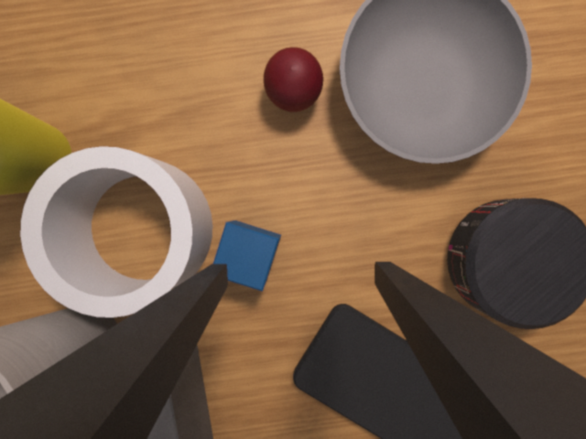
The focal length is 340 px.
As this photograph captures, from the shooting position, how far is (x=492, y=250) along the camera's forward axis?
211 millimetres

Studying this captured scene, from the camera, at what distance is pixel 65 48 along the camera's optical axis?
0.246 m

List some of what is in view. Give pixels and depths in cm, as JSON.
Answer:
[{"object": "can", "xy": [523, 262], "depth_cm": 21.1}, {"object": "cube", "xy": [247, 253], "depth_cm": 21.3}, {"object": "ball", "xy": [293, 79], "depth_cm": 20.5}, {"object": "phone", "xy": [372, 379], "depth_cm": 24.2}, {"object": "cup", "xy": [1, 353], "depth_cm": 15.8}, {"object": "bowl", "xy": [435, 75], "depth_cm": 23.8}]

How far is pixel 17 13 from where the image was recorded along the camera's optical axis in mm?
246

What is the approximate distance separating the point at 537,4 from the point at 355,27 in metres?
0.142

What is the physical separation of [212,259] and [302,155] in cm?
10.0

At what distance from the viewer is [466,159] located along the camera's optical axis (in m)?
0.244

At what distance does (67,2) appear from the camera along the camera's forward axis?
0.803ft

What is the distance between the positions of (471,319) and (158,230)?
0.217m

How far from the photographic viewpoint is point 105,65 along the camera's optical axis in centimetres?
24.6

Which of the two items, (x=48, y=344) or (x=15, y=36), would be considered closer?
(x=48, y=344)

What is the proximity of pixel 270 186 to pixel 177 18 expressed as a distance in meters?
0.137

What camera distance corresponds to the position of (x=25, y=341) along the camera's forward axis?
17.4 cm

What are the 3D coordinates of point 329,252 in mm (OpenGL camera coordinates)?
(27, -24, -247)

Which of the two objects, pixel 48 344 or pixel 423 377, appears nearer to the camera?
pixel 48 344

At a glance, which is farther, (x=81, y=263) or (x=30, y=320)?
(x=81, y=263)

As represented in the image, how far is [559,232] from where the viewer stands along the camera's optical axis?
21.0 centimetres

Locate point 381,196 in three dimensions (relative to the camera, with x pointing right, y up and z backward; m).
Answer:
(0.065, 0.017, -0.246)
